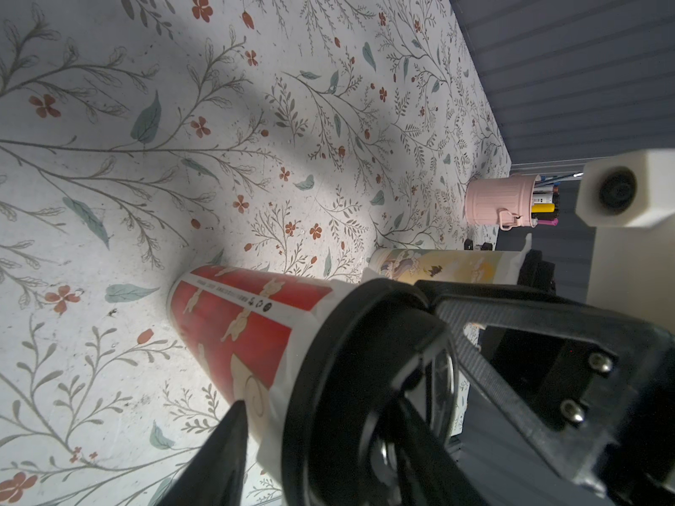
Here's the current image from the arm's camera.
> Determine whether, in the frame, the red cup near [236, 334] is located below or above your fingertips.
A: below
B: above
B: above
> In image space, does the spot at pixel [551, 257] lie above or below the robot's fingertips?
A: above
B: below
A: above
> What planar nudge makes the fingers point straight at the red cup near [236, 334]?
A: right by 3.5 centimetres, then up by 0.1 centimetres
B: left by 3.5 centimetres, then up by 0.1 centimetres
B: left by 3.5 centimetres, then up by 0.1 centimetres
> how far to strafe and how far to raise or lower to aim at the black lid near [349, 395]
Right by 0.9 centimetres, then up by 1.9 centimetres.
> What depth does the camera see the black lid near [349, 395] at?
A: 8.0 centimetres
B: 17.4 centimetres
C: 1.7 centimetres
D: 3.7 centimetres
A: 8.0 centimetres
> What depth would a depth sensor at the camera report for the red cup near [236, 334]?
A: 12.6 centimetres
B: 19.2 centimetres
A: 12.6 centimetres
